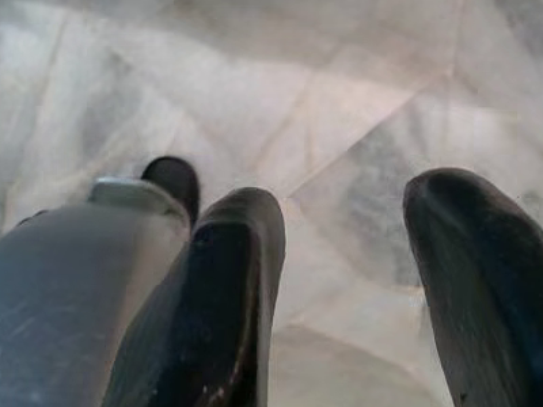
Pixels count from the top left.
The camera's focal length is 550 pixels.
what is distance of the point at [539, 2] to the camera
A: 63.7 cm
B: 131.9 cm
A
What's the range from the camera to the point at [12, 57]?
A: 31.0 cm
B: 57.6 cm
B
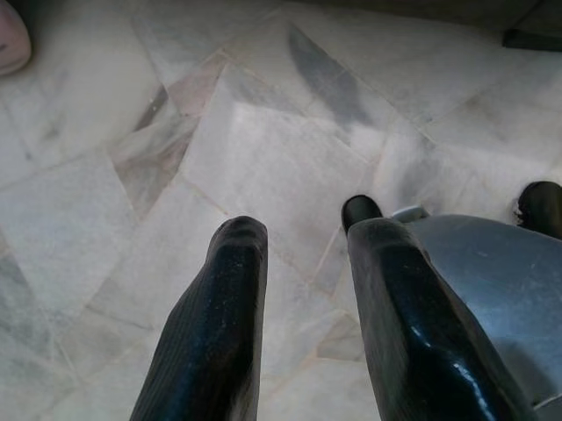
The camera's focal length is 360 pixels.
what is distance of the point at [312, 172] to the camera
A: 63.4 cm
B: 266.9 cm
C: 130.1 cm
A
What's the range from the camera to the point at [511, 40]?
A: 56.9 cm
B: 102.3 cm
A
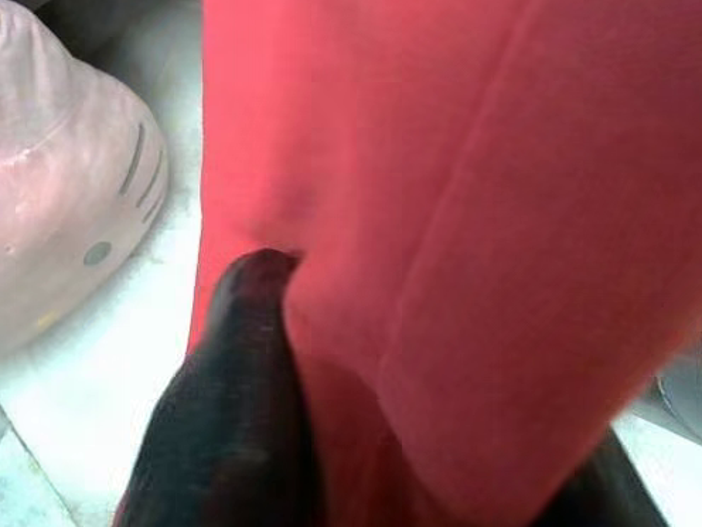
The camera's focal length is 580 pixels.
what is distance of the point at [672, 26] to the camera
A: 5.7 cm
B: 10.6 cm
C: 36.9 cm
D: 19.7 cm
A
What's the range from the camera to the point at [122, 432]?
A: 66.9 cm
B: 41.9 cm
A
